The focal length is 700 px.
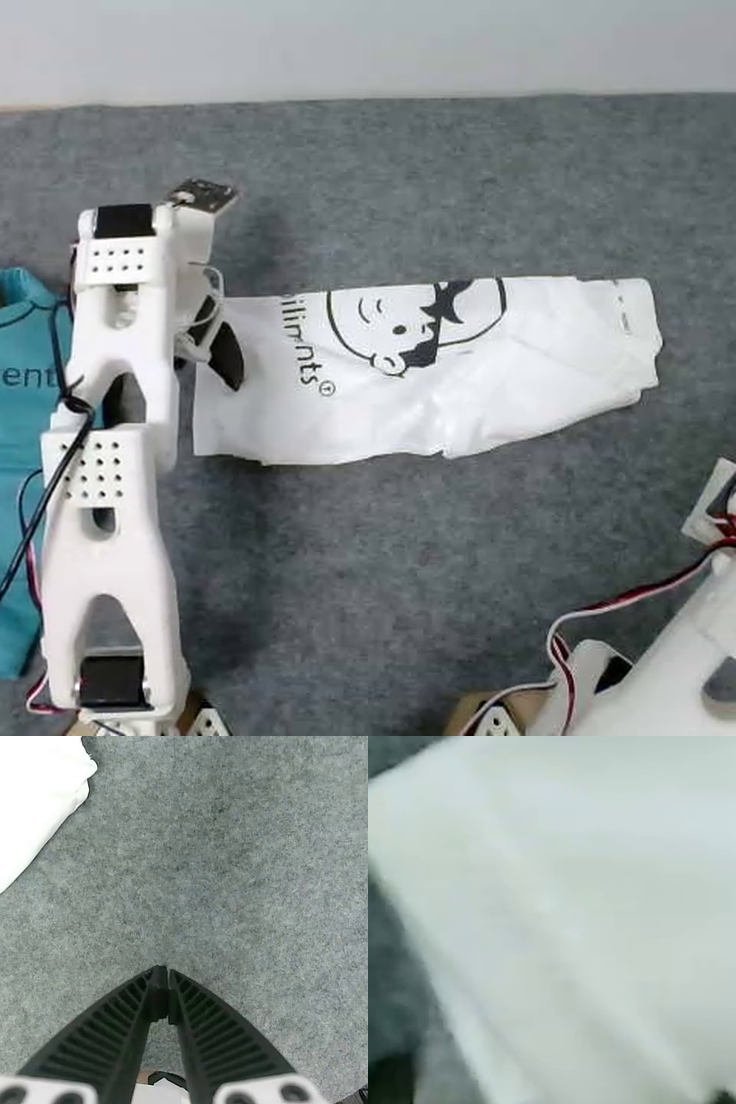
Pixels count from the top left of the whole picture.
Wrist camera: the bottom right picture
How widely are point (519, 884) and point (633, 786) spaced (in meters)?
0.021

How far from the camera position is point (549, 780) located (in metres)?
0.099

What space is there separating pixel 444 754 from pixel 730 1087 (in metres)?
0.074

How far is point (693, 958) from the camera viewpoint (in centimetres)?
11.6

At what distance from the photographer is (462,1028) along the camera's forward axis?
0.115 metres

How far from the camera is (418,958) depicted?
0.109m

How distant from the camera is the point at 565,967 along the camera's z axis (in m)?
0.112

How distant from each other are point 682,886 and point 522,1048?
3.6 centimetres

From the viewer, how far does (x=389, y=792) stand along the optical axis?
9.9 cm

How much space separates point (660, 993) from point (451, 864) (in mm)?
41

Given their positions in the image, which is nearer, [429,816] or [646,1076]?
[429,816]

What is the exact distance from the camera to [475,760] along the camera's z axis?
0.324 ft

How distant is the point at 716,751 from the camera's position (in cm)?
10.2

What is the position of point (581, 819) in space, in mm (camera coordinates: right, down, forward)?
(4, -14, 102)

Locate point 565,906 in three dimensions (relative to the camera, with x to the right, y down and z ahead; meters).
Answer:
(0.002, -0.002, 0.108)
